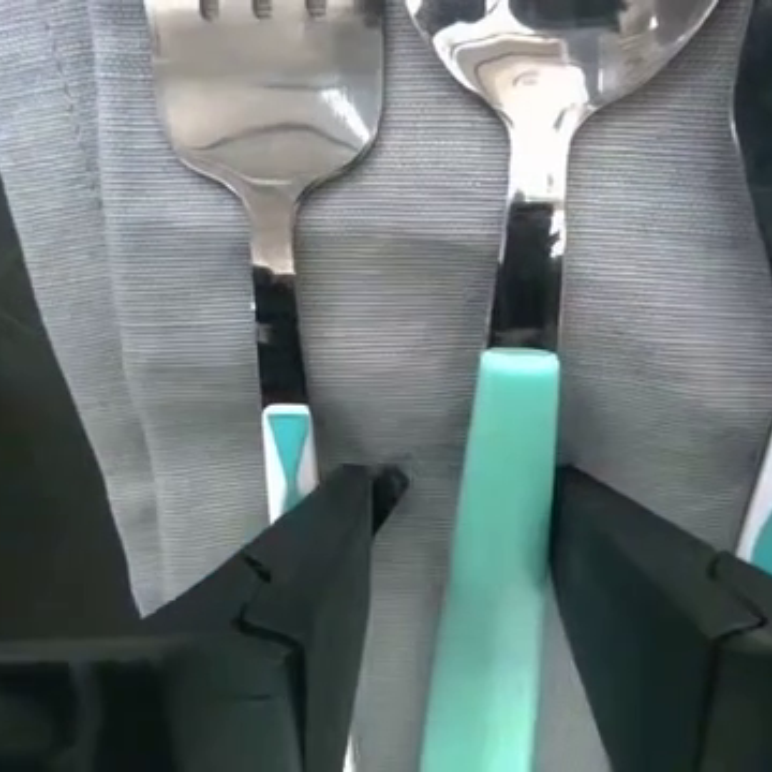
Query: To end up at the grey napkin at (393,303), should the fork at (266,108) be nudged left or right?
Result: right
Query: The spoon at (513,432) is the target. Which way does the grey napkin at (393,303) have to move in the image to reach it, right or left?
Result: right
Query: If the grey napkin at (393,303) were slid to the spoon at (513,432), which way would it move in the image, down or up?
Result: down
